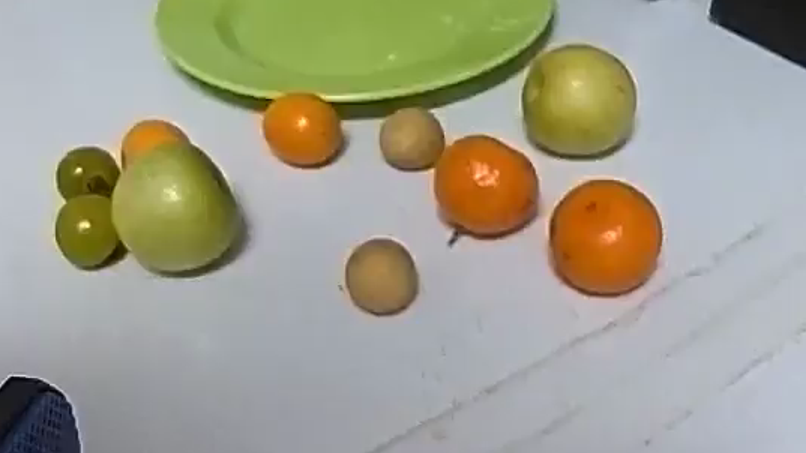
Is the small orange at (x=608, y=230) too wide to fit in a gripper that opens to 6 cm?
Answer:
No.
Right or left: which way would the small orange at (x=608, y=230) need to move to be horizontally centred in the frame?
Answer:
Left.
